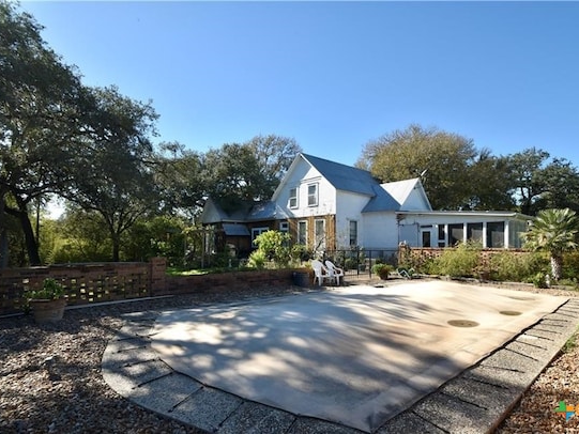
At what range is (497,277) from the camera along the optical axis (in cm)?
1126

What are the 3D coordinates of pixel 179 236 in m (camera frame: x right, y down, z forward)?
(-5.51, 0.99, 17.12)

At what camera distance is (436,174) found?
2608cm

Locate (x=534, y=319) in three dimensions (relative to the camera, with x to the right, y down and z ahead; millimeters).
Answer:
(4410, 1837, 5726)

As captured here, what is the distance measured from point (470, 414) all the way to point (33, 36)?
13.5m

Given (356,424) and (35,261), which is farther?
(35,261)

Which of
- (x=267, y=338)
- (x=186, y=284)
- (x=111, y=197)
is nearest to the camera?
(x=267, y=338)

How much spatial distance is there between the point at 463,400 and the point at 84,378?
3.69 metres

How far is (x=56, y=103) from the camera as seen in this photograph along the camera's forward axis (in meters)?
11.0

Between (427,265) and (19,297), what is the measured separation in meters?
12.5

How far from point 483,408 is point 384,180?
2556cm

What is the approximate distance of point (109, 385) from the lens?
336 cm

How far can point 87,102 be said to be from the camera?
38.2 ft

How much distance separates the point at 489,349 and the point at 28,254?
55.6ft

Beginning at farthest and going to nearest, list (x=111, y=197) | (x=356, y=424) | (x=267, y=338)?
(x=111, y=197) → (x=267, y=338) → (x=356, y=424)

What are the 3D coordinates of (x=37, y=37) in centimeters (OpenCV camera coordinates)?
(-739, -529, 1029)

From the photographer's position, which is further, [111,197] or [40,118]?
[111,197]

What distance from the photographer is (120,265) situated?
7738mm

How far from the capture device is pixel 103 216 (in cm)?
1845

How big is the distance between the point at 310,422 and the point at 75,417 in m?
1.89

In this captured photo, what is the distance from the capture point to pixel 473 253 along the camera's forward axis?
11.7m

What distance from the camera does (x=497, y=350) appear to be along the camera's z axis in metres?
4.10
